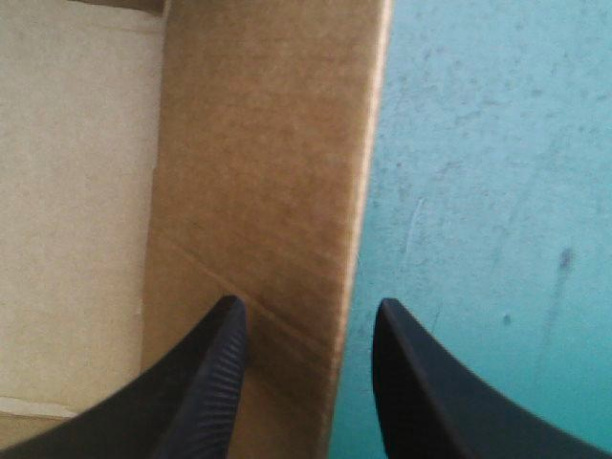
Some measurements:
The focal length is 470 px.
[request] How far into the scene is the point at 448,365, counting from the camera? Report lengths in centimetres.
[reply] 8.7 centimetres
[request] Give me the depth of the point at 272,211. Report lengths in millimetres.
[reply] 120 millimetres
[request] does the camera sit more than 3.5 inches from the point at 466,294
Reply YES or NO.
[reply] YES
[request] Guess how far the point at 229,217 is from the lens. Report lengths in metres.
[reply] 0.138 metres
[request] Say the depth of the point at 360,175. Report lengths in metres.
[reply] 0.096 metres
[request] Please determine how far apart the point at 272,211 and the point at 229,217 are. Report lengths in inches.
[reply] 0.9 inches
